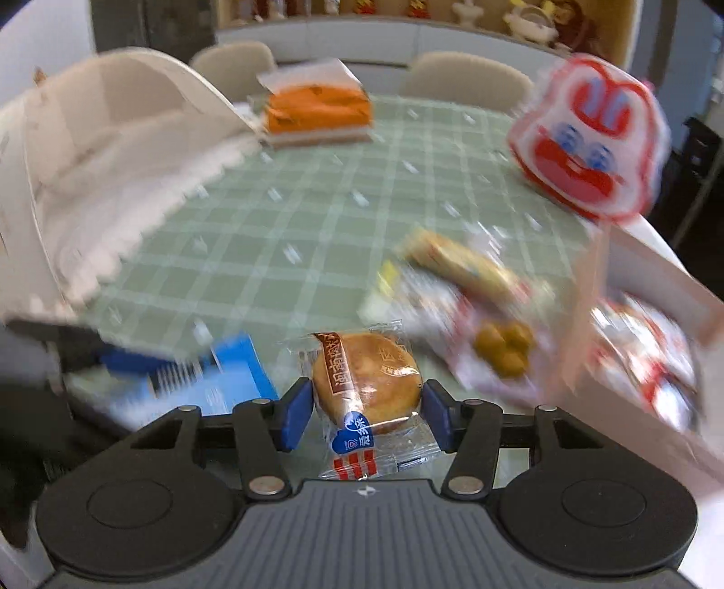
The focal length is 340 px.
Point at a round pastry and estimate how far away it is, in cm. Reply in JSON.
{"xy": [383, 389], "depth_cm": 12.6}
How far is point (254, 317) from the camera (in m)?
0.251
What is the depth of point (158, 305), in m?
0.253
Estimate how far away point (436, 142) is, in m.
0.474
